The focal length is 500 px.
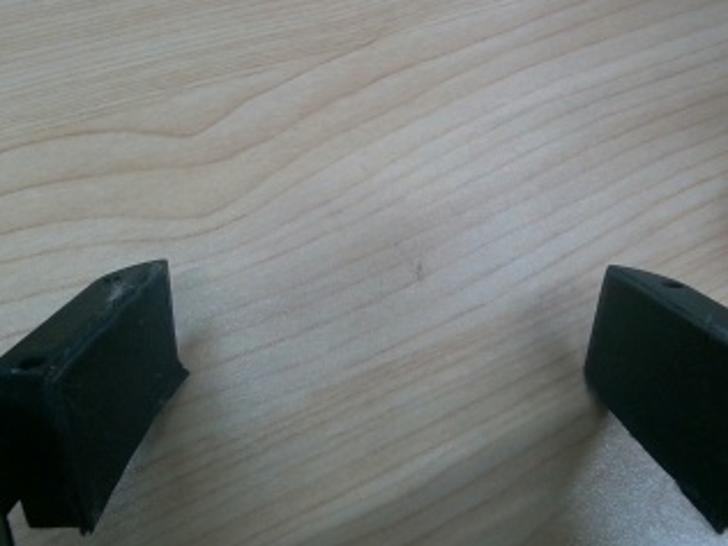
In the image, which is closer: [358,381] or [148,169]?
[358,381]

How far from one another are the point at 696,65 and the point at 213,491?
0.548ft

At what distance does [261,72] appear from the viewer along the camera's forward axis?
0.139 meters

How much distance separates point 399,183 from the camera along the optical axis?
12.4 cm

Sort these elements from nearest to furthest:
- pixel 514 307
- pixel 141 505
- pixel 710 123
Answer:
pixel 141 505 < pixel 514 307 < pixel 710 123

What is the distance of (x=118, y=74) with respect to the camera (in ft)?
0.448

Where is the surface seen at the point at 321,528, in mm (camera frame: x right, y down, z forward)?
(-8, 46, 90)

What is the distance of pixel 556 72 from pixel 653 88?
0.086 feet

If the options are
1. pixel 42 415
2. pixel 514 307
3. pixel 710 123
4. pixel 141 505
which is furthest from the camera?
pixel 710 123

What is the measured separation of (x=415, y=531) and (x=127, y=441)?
0.173ft

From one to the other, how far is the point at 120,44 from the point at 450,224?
0.109 metres

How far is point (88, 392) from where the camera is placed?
6.3cm

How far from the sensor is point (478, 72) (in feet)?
0.465

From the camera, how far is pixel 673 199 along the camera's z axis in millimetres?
125

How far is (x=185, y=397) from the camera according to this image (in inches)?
3.88

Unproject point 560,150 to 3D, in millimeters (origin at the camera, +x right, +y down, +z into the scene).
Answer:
(50, -31, 130)

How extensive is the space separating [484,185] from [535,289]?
1.14 inches

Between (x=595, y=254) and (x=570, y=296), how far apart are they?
13 millimetres

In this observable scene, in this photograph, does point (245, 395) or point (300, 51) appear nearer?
point (245, 395)

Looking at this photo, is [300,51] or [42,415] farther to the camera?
[300,51]

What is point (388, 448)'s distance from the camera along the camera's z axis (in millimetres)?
97

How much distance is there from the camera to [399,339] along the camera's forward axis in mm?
106

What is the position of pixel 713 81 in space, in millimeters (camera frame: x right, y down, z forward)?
(97, -53, 144)
